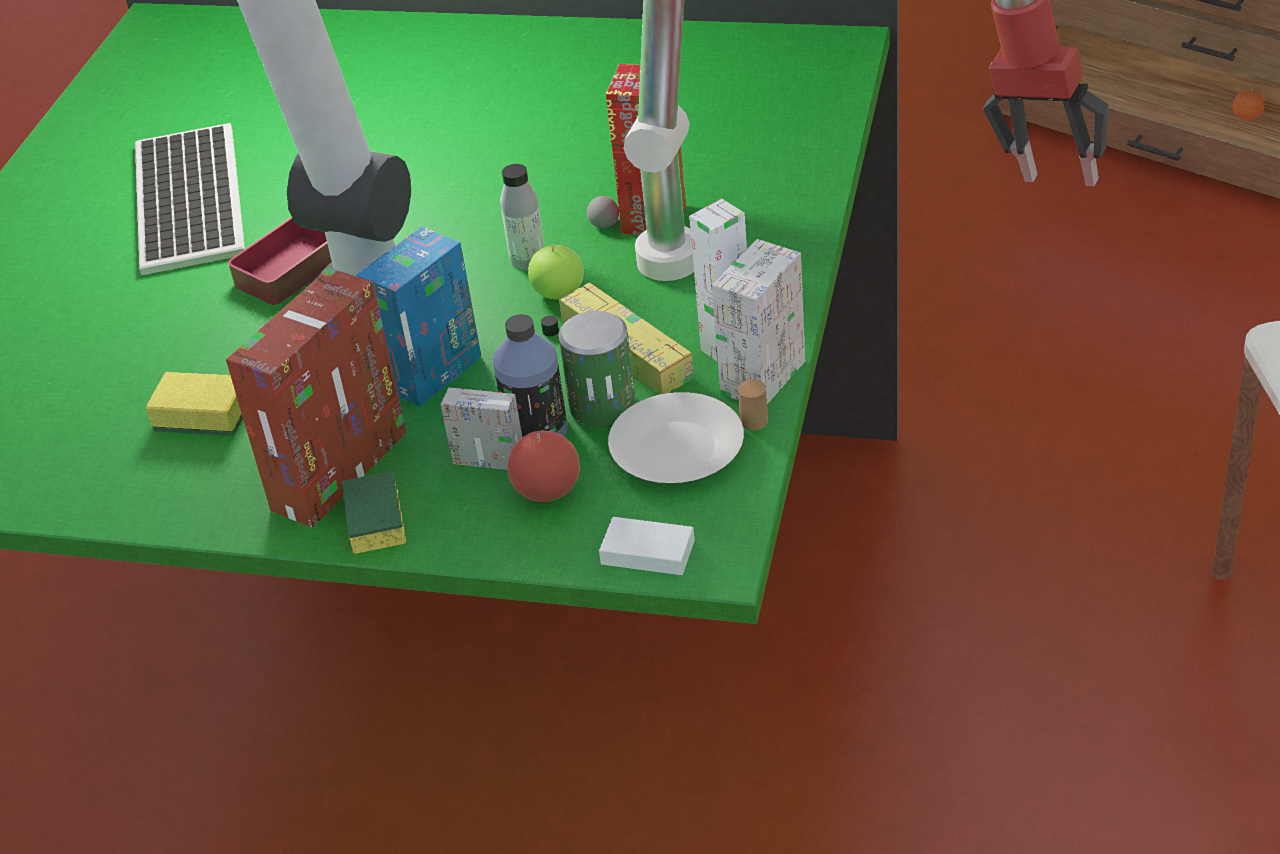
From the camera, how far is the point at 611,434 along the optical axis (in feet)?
6.830

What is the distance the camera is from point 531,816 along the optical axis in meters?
2.697

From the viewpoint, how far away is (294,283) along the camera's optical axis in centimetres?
234.9

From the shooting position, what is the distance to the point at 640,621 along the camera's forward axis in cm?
295.5

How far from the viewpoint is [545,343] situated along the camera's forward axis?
2050 millimetres

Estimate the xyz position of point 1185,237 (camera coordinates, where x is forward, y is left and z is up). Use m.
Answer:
(3.552, -0.998, 0.347)

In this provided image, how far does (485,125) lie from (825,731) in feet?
3.198

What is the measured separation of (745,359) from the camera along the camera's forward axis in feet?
6.841

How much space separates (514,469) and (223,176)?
766mm

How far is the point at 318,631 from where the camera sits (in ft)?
9.837

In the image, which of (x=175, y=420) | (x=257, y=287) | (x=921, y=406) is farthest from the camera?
(x=921, y=406)

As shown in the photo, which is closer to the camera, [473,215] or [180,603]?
[473,215]

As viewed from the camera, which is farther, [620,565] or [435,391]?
[435,391]

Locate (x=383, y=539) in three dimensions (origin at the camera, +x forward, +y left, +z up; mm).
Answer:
(1998, 264, -116)

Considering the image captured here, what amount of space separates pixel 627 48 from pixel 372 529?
100.3 cm

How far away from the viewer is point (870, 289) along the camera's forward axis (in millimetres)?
3011

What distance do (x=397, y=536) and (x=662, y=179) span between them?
53.4 centimetres
